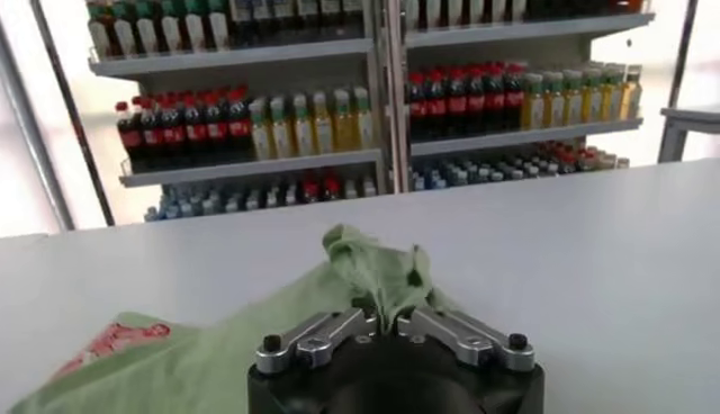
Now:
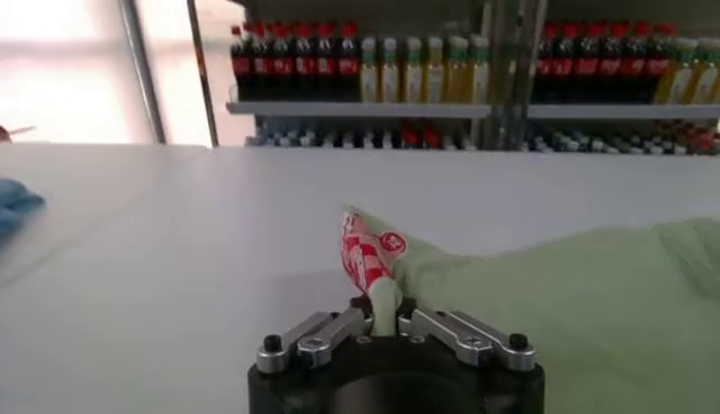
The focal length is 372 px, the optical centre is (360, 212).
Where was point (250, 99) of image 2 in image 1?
[144, 171]
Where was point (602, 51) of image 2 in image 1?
[469, 90]
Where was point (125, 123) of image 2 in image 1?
[23, 207]
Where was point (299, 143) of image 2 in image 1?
[202, 208]
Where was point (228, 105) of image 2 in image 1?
[122, 178]
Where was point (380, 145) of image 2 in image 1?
[284, 200]
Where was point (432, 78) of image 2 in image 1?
[321, 130]
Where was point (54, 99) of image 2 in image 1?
out of view
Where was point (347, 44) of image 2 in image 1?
[234, 108]
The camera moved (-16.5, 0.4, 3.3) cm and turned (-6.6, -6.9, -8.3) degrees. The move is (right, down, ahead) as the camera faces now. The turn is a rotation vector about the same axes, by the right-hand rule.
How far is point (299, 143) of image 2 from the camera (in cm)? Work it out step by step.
In image 1: (202, 208)
Lens distortion: small
Without the rotation = (202, 208) rotated by (6.6, 6.9, 8.3) degrees = (256, 147)
Disparity in x = 256 - 299 = -43 px
Pixels from centre = 256 - 360 = -104 px
Depth = (focal length · move right - pixels from centre · move ahead) / disparity = (372 · (-16.5) - (-104) · 3.3) / (-43) = (-6138 - (-343.2)) / (-43) = -5794.8 / (-43) = 134.8 cm
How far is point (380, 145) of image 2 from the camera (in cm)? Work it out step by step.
In image 1: (284, 200)
Lens distortion: small
Without the rotation = (284, 200) rotated by (6.6, 6.9, 8.3) degrees = (335, 150)
Disparity in x = 335 - 380 = -45 px
Pixels from centre = 335 - 360 = -25 px
Depth = (focal length · move right - pixels from centre · move ahead) / disparity = (372 · (-16.5) - (-25) · 3.3) / (-45) = (-6138 - (-82.5)) / (-45) = -6055.5 / (-45) = 134.6 cm
